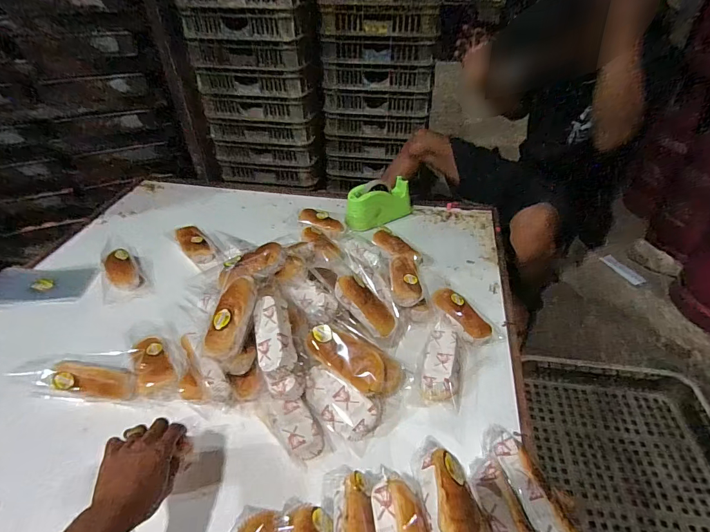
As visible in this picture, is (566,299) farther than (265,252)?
Yes

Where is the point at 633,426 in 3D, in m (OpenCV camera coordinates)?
(0.653, 0.376, 0.899)

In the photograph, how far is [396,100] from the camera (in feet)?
4.482

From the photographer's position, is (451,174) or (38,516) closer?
(38,516)

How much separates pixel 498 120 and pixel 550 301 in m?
0.612

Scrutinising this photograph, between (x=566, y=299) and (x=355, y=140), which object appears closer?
(x=566, y=299)

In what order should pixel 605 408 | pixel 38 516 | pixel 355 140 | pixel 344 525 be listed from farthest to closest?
pixel 355 140 > pixel 605 408 > pixel 38 516 > pixel 344 525

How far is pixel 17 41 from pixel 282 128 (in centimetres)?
83.6

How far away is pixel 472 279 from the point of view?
0.911m

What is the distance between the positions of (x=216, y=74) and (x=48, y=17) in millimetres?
508

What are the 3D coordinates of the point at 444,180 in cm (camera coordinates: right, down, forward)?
(29.3, -28.2, 125.6)

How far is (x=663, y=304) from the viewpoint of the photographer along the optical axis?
1203 millimetres

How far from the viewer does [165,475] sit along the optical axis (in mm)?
471

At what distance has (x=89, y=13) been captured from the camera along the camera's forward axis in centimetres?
120.8

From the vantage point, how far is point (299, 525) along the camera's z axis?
1.340 feet

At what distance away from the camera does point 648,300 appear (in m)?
1.217

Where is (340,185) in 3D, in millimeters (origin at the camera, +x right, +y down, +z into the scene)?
(-58, -322, 1536)

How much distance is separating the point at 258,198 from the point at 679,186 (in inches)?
54.96

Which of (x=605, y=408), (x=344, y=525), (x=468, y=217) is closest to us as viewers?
(x=344, y=525)

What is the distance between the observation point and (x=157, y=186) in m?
1.284

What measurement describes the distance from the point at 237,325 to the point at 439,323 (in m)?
0.390

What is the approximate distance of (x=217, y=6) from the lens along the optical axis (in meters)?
1.151

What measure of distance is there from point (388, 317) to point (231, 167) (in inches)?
42.67
